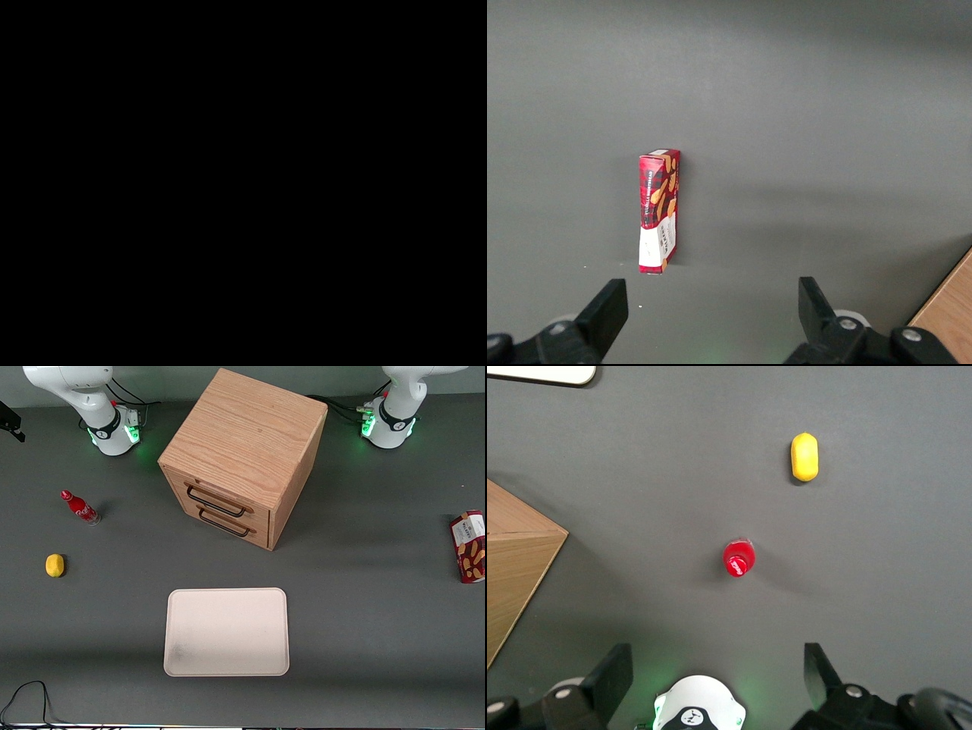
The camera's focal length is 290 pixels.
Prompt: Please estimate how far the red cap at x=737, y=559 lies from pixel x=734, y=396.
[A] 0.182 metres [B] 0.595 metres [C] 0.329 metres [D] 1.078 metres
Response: [C] 0.329 metres

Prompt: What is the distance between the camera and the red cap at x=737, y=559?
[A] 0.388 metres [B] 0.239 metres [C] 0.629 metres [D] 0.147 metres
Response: [A] 0.388 metres

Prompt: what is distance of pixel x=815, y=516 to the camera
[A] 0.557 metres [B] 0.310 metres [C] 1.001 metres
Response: [A] 0.557 metres

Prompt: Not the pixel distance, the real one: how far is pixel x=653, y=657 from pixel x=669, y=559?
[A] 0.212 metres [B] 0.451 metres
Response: [A] 0.212 metres

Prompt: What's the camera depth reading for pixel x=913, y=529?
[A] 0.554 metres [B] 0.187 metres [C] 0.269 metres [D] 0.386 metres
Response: [A] 0.554 metres

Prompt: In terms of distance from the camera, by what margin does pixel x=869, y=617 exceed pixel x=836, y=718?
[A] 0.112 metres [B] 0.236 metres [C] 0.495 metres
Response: [C] 0.495 metres

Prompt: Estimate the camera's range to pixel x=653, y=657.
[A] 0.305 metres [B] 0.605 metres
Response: [B] 0.605 metres

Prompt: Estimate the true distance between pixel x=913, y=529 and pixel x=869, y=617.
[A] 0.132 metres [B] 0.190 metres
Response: [B] 0.190 metres

